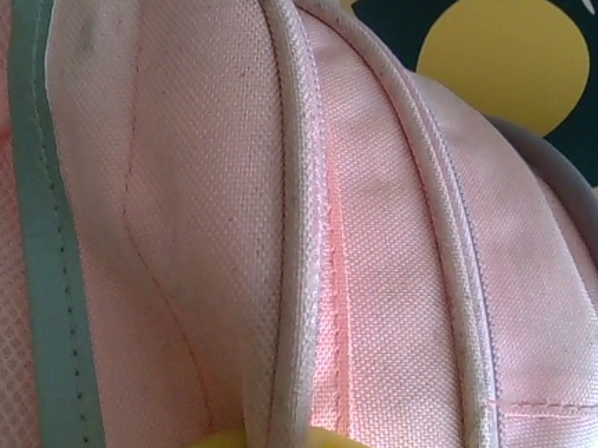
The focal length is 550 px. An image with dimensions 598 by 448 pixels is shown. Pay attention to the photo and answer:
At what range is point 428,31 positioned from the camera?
0.653 metres

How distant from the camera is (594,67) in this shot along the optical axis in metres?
0.583

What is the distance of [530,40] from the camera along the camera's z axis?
23.83 inches

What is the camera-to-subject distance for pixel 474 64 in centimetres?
63.8

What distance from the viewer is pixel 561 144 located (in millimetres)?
617

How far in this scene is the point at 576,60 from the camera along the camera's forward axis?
23.24 inches

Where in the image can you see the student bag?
[404,267]

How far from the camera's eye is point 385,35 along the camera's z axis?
678 millimetres
